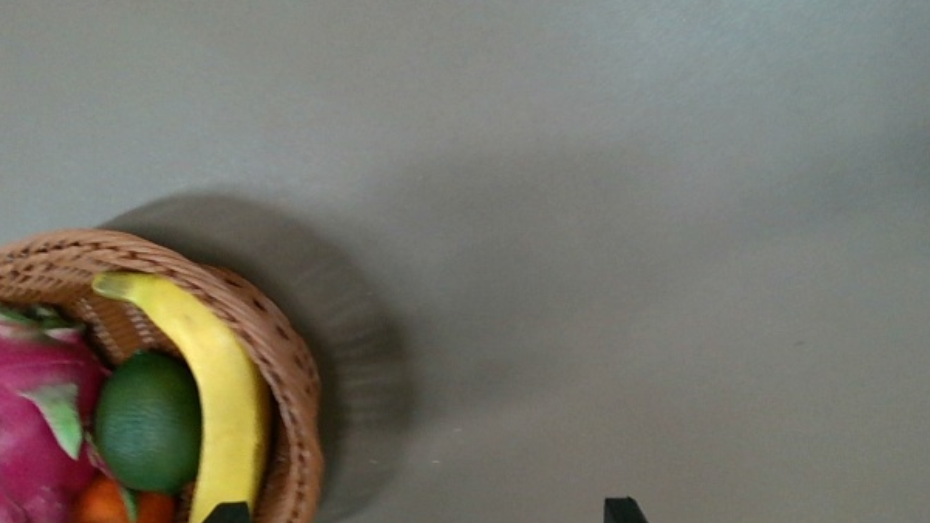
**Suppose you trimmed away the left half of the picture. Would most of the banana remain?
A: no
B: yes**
A

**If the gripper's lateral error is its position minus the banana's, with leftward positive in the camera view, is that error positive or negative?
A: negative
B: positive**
A

